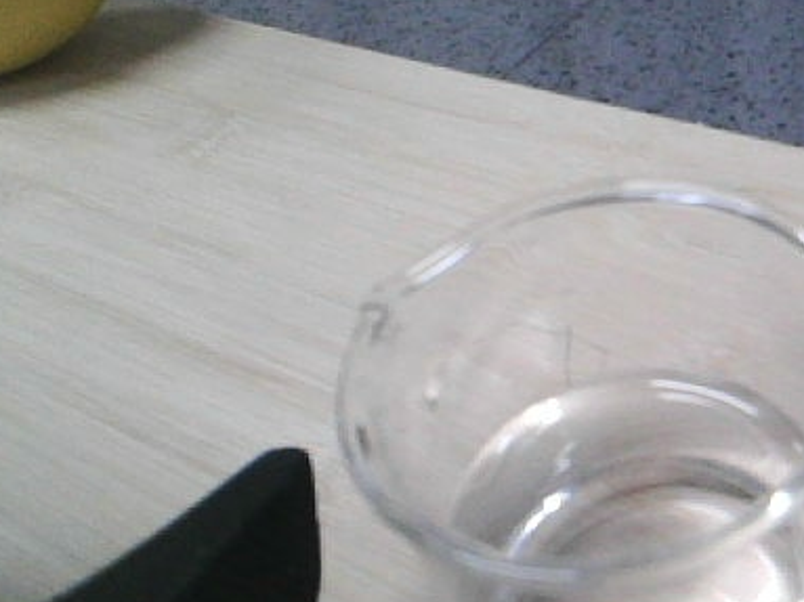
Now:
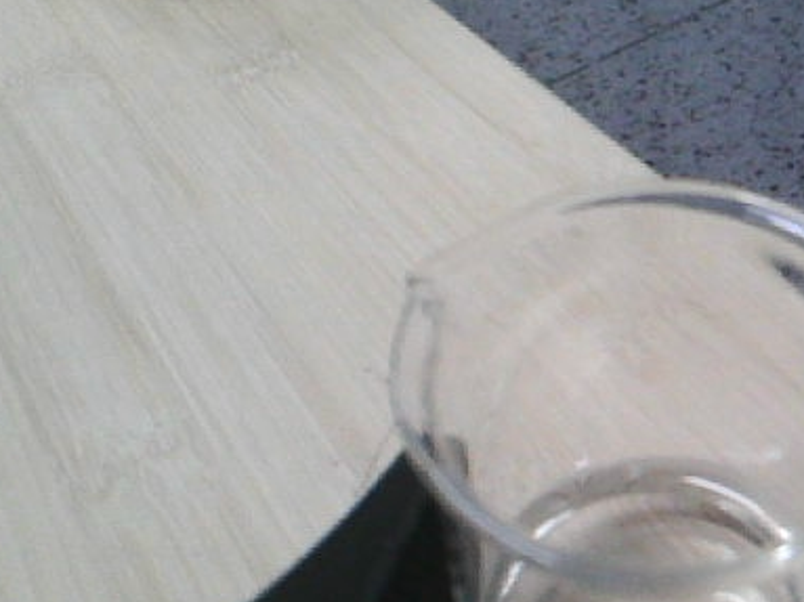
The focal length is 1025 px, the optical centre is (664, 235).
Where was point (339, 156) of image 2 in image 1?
[353, 182]
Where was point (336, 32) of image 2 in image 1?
[273, 91]
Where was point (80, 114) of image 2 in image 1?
[51, 223]
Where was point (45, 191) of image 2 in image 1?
[63, 295]
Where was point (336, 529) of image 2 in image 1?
on the gripper
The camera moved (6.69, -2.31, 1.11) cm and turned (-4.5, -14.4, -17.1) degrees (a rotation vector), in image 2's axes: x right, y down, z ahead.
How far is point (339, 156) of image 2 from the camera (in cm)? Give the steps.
Same point in image 1: (353, 182)
Lens distortion: small
Without the rotation = (353, 182) rotated by (4.5, 14.4, 17.1) degrees = (654, 56)
Disparity in x = 654 - 339 = 315 px
Pixels from centre = 654 - 664 = -10 px
Depth = (focal length * move right - pixels from centre * move ahead) / disparity = (1025 * 6.69 - (-10) * 1.11) / 315 = (6857.25 - (-11.1)) / 315 = 6868.35 / 315 = 21.8 cm
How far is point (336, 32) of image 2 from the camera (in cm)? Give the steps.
Same point in image 1: (273, 91)
Lens distortion: small
Without the rotation = (273, 91) rotated by (4.5, 14.4, 17.1) degrees = (608, -49)
Disparity in x = 608 - 336 = 272 px
Pixels from centre = 608 - 664 = -56 px
Depth = (focal length * move right - pixels from centre * move ahead) / disparity = (1025 * 6.69 - (-56) * 1.11) / 272 = (6857.25 - (-62.16)) / 272 = 6919.41 / 272 = 25.4 cm
